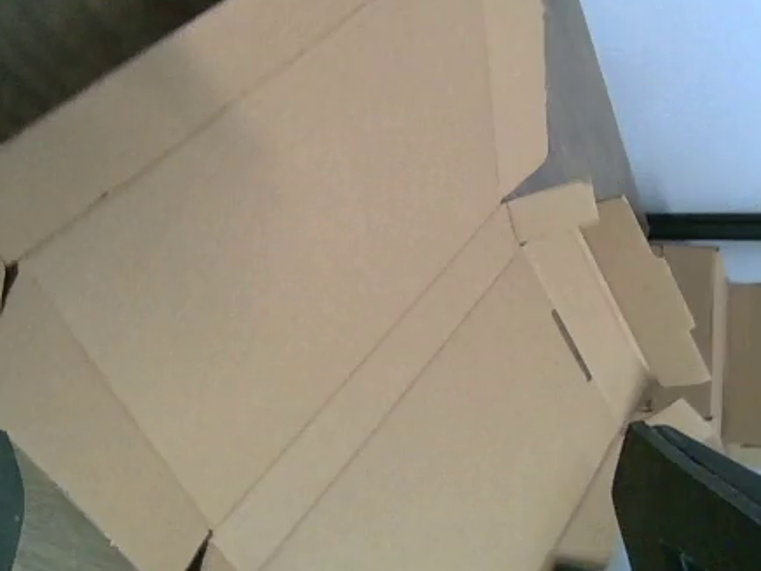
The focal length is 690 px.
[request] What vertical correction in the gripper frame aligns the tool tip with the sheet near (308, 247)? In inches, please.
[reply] Down by 1.4 in.
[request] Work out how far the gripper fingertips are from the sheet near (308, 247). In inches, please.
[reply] About 5.5 in.
